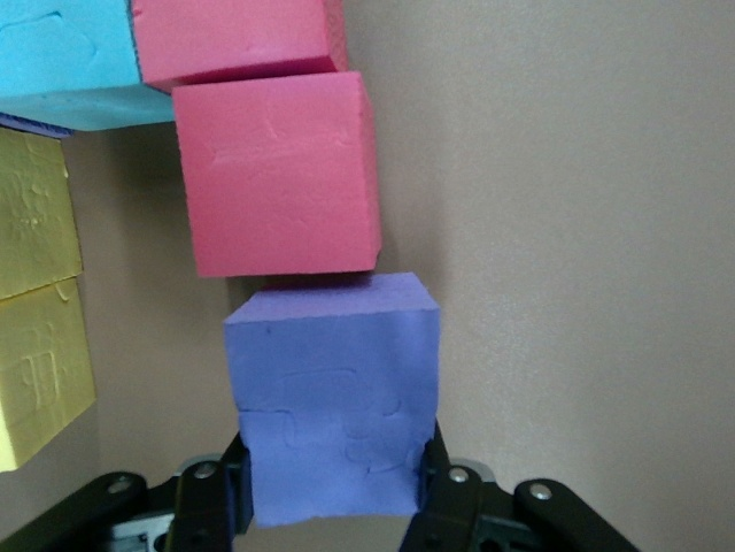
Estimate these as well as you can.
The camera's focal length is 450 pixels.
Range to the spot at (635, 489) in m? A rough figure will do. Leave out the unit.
0.21

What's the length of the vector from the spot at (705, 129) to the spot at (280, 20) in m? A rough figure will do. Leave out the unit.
0.17

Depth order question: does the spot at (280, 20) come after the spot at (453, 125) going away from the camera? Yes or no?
No

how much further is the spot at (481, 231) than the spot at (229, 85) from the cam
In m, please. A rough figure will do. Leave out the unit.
0.06

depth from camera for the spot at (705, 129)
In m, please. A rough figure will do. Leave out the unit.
0.18

